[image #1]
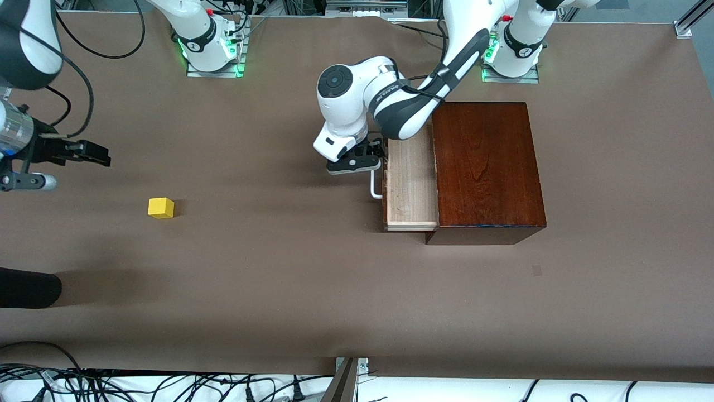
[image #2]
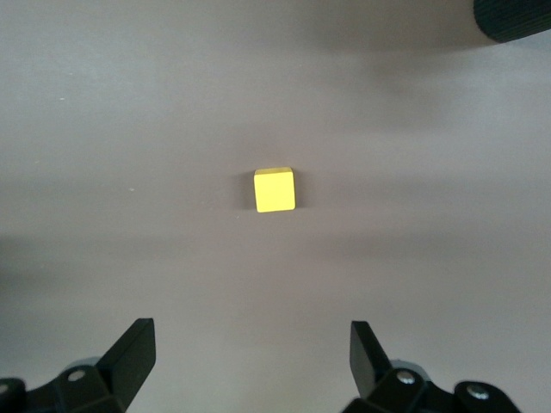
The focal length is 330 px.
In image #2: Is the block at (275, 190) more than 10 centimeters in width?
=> No.
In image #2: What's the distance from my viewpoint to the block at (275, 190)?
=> Approximately 42.5 centimeters.
